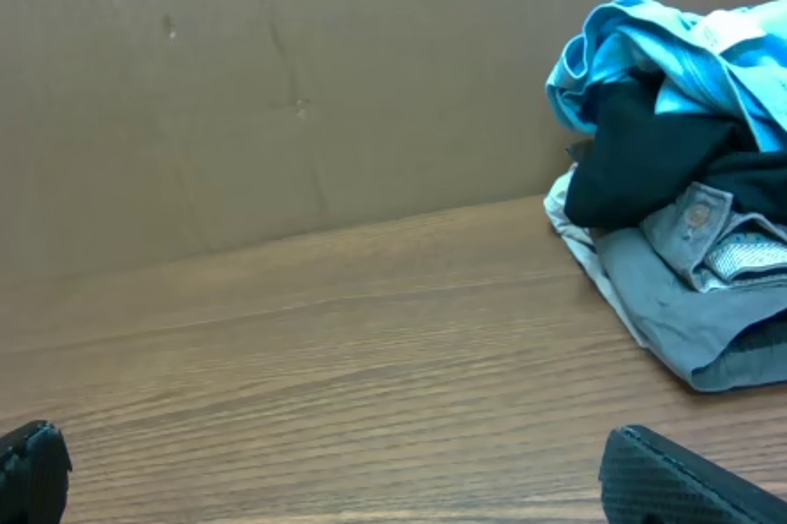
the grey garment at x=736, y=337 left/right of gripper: right
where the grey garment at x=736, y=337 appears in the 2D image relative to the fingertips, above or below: above
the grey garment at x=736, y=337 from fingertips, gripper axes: right 218 mm, down 103 mm, forward 190 mm
